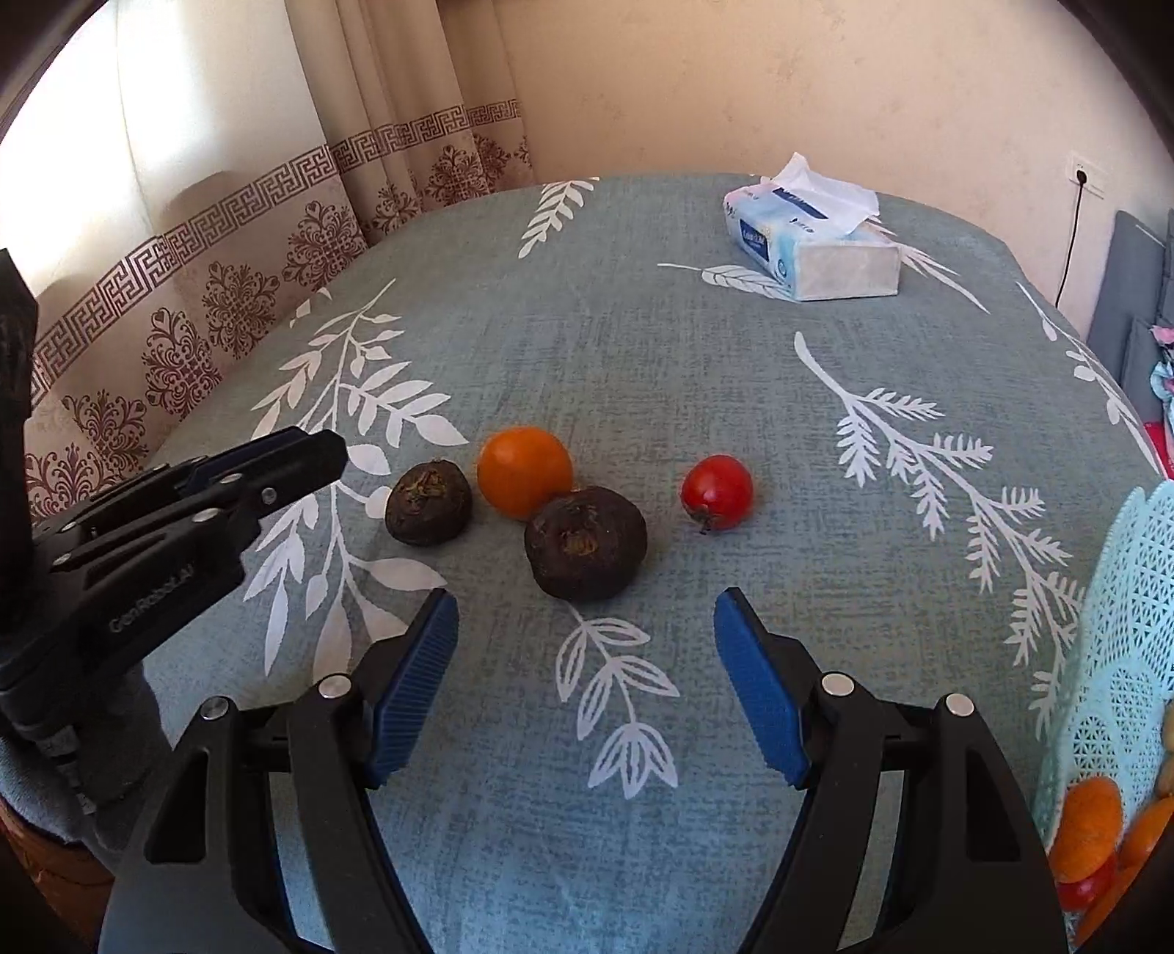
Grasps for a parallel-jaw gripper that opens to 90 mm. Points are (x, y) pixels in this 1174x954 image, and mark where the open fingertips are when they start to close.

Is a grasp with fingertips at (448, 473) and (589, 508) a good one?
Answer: No

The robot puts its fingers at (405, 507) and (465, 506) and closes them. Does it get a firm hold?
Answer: No

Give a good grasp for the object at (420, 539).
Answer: [[376, 553], [488, 470]]

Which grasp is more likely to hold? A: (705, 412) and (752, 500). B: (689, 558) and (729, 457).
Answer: B

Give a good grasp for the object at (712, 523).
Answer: [[653, 495], [778, 509]]

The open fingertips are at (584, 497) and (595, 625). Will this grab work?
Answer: Yes

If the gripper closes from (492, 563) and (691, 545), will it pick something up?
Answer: Yes

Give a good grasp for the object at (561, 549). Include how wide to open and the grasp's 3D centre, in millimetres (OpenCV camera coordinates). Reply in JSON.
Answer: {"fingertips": [[519, 586], [652, 514]], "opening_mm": 55, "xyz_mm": [2, 25, 162]}

